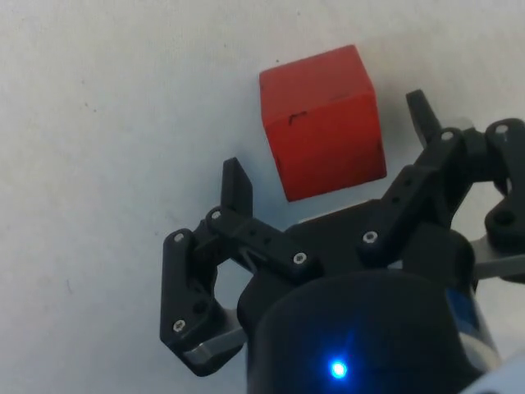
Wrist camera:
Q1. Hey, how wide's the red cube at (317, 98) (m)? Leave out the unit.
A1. 0.050

